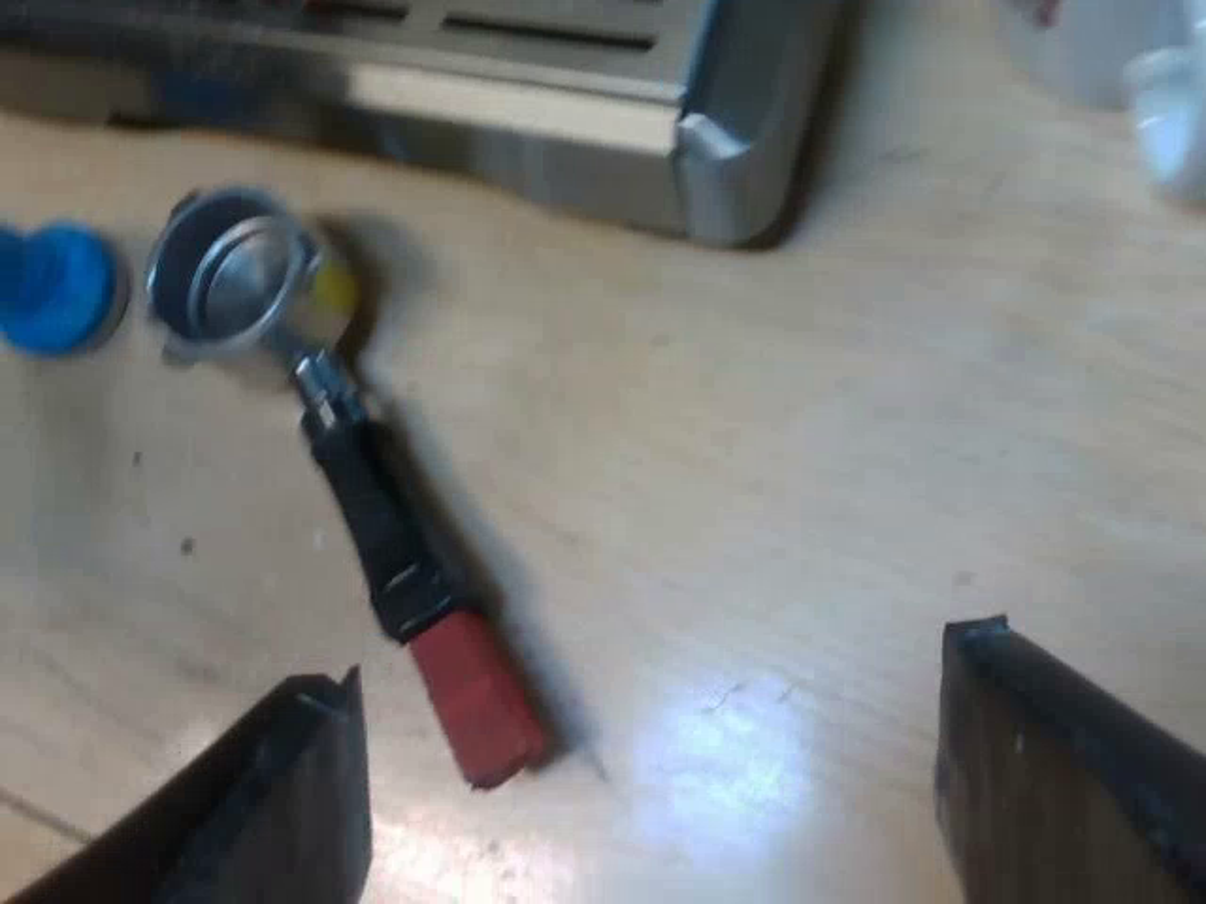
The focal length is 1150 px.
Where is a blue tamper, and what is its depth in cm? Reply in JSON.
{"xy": [51, 285], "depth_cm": 39.9}
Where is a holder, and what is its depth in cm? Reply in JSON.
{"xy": [227, 277], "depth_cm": 38.3}
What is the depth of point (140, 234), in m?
0.421
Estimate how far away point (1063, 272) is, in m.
0.329
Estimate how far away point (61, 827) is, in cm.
37.4
